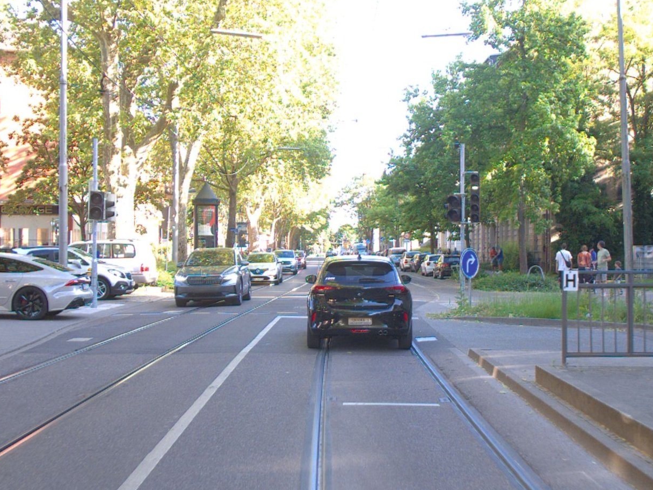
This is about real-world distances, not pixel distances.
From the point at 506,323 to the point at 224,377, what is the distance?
342 inches

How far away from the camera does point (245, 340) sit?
48.8 feet

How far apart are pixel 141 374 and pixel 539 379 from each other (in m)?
4.91

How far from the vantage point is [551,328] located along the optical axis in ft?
54.0

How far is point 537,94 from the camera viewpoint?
34271 millimetres

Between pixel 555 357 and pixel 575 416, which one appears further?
pixel 555 357

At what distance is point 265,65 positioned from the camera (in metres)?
32.2

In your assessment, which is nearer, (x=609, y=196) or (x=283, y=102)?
(x=283, y=102)

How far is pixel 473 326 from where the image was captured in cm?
1745

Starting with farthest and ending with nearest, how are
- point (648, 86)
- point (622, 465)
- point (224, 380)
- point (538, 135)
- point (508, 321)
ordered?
point (648, 86), point (538, 135), point (508, 321), point (224, 380), point (622, 465)

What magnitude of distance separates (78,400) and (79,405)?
0.32m

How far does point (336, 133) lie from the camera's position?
245 ft

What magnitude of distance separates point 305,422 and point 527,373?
3.10 meters

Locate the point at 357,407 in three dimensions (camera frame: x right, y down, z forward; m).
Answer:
(0.31, 1.53, 8.55)

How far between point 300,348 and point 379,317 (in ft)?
4.84

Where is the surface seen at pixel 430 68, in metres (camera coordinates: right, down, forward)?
(5.83, -9.38, 48.26)

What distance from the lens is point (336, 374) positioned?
11.1 metres

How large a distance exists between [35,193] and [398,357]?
172ft

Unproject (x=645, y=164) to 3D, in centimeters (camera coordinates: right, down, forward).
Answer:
(1506, -362, 4056)

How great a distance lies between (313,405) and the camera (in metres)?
8.65

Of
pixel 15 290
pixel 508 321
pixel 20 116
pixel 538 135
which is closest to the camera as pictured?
pixel 508 321

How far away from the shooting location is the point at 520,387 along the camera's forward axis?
30.4ft

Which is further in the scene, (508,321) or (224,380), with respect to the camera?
(508,321)
